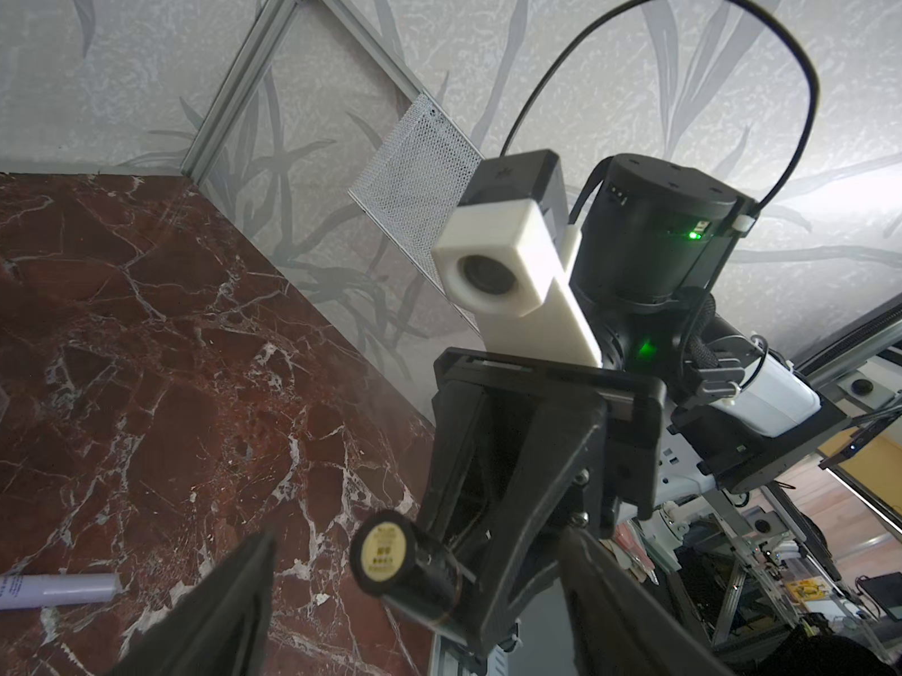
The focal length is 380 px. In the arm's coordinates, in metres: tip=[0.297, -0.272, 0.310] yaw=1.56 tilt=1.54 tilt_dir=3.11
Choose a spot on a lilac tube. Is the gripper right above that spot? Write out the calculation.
Lilac tube: at (5, 592)
Going straight down, the gripper lands at: (415, 550)
Offset right in the image ≈ -0.094 m
Offset up in the image ≈ 0.075 m, after correcting for the viewing angle (in raw pixels, the point is below the landing spot)
Image right, in the arm's axes = (cos(yaw), sin(yaw)) = (cos(1.56), sin(1.56)) = (0.011, 1.000)
Image up, in the arm's axes = (-sin(yaw), cos(yaw)) = (-1.000, 0.011)
Move = offset right × image right + offset up × image up = -0.094 × (0.011, 1.000) + 0.075 × (-1.000, 0.011) = (-0.076, -0.093) m
Goal = tip + move = (0.297, -0.272) + (-0.076, -0.093) = (0.221, -0.365) m
Length of the move = √((-0.076)² + (-0.093)²) = 0.120 m
Lined up (within 0.02 m)? 0.120 ≥ 0.02, so no
